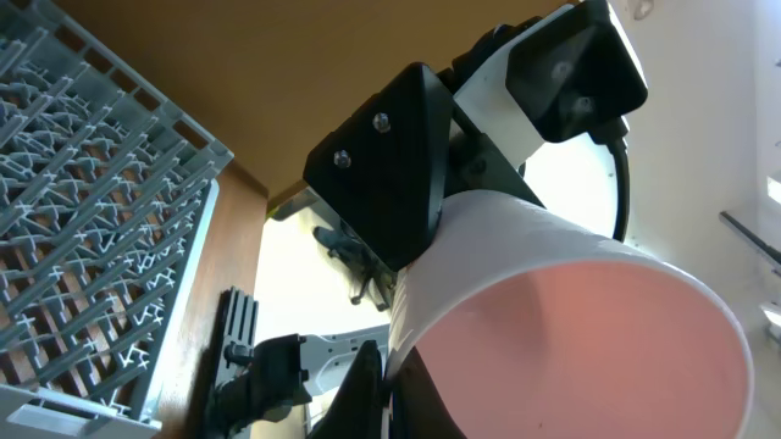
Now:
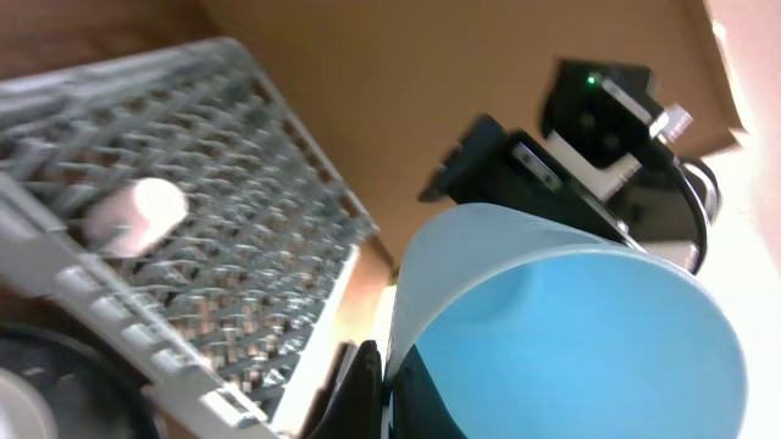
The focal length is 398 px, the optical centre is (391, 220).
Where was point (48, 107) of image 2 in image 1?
out of view
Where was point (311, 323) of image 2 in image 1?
[169, 281]
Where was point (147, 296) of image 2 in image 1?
out of view
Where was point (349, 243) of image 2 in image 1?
[203, 178]
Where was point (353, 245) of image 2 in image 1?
[209, 180]
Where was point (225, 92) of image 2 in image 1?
out of view
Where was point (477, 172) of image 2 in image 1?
moved
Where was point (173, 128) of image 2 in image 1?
out of view
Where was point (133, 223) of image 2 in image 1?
out of view
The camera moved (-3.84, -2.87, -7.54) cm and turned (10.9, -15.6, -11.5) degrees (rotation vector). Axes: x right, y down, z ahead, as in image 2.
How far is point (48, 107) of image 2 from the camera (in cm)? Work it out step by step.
In image 1: out of view, so can't triangulate
Depth by eye ≈ 45.0 cm
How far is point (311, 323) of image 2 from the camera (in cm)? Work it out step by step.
In image 1: (169, 281)
Lens distortion: small
With the camera's turn undone = (169, 281) rotated by (-10.9, 15.6, 11.5) degrees = (275, 318)
Disparity in x = 275 - 311 = -36 px
Pixels from centre = 275 - 391 = -116 px
Depth = (focal length * move right - pixels from centre * move ahead) / disparity = (398 * (-3.84) - (-116) * (-7.54)) / (-36) = (-1528.32 - 874.64) / (-36) = -2402.96 / (-36) = 66.7 cm
